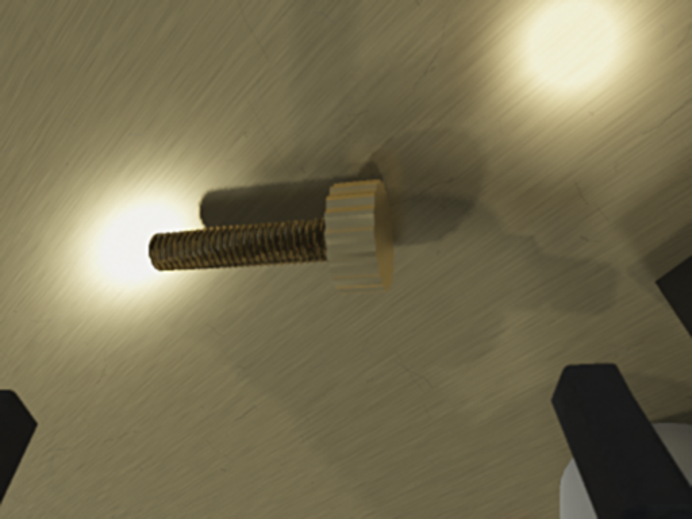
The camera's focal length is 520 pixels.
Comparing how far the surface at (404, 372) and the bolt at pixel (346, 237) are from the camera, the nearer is the bolt at pixel (346, 237).
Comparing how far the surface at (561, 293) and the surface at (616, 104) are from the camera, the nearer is the surface at (616, 104).
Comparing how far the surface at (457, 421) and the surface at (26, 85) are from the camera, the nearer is the surface at (26, 85).
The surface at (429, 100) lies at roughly 131 millimeters from the camera.
